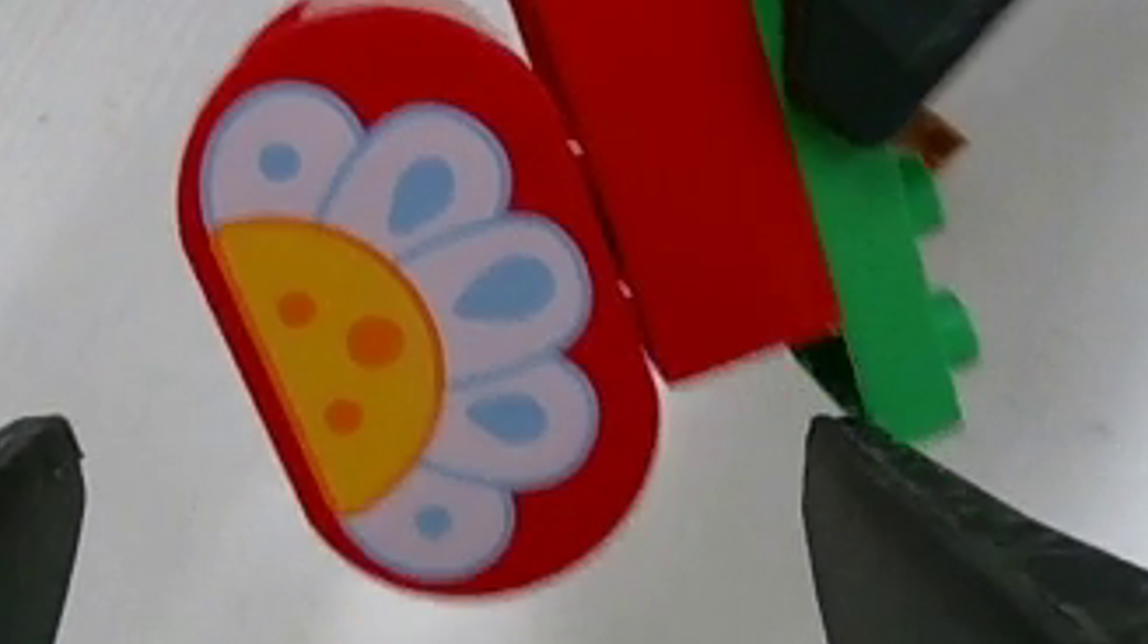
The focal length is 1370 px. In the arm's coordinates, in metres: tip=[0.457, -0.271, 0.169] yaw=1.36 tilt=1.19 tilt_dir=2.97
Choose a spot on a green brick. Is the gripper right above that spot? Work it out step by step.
Green brick: at (880, 264)
Spot straight below the gripper: (432, 448)
Gap right in the image ≈ 0.047 m
Gap up in the image ≈ 0.014 m
Image right, in the arm's axes = (cos(yaw), sin(yaw)) = (cos(1.36), sin(1.36)) = (0.209, 0.978)
Image up, in the arm's axes = (-sin(yaw), cos(yaw)) = (-0.978, 0.209)
Move = gap right × image right + gap up × image up = 0.047 × (0.209, 0.978) + 0.014 × (-0.978, 0.209) = (-0.004, 0.049) m
Target = tip + move = (0.457, -0.271) + (-0.004, 0.049) = (0.453, -0.222) m
Length of the move = √((-0.004)² + 0.049²) = 0.049 m
Lined up (within 0.02 m)? 0.049 ≥ 0.02, so no
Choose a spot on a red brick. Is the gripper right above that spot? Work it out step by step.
Red brick: at (649, 71)
Spot straight below the gripper: (432, 448)
Gap right in the image ≈ 0.024 m
Gap up in the image ≈ 0.030 m
Image right, in the arm's axes = (cos(yaw), sin(yaw)) = (cos(1.36), sin(1.36)) = (0.209, 0.978)
Image up, in the arm's axes = (-sin(yaw), cos(yaw)) = (-0.978, 0.209)
Move = gap right × image right + gap up × image up = 0.024 × (0.209, 0.978) + 0.030 × (-0.978, 0.209) = (-0.024, 0.030) m
Target = tip + move = (0.457, -0.271) + (-0.024, 0.030) = (0.433, -0.241) m
Length of the move = √((-0.024)² + 0.030²) = 0.038 m
Lined up (within 0.02 m)? 0.038 ≥ 0.02, so no
